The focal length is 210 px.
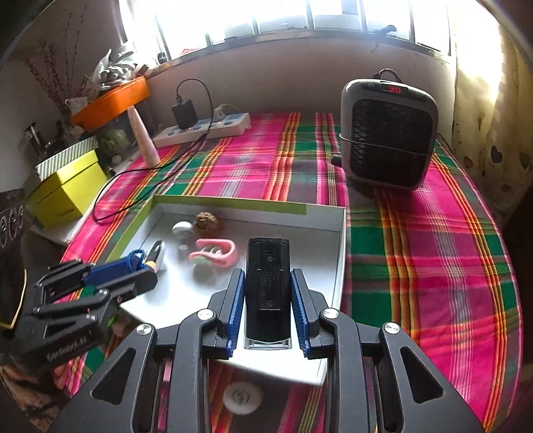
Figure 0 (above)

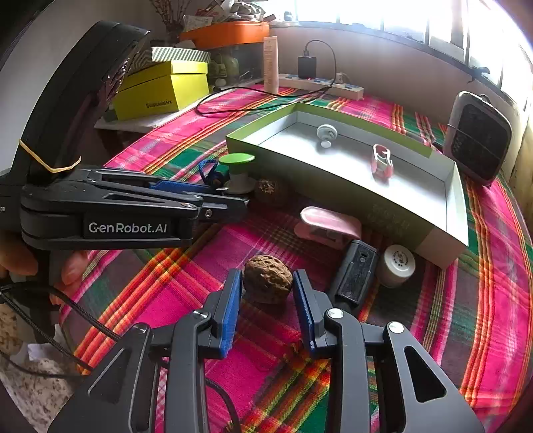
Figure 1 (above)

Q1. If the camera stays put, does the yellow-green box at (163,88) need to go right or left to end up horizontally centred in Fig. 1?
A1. Right.

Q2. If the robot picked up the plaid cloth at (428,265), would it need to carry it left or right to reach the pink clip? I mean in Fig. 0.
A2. Left.

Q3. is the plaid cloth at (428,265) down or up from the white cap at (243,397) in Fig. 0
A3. Up.

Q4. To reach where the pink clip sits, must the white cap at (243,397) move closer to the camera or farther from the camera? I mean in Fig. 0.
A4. Farther.

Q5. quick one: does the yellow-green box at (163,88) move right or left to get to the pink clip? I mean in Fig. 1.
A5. Right.

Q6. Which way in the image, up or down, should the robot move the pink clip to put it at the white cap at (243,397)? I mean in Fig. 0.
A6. Down.

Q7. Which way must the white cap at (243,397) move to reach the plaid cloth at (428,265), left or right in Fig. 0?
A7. Right.

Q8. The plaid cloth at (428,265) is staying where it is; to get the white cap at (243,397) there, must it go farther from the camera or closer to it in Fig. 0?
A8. Farther.

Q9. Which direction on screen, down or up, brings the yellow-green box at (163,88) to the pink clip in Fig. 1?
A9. Down.

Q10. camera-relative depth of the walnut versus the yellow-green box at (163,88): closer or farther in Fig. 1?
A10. Closer.

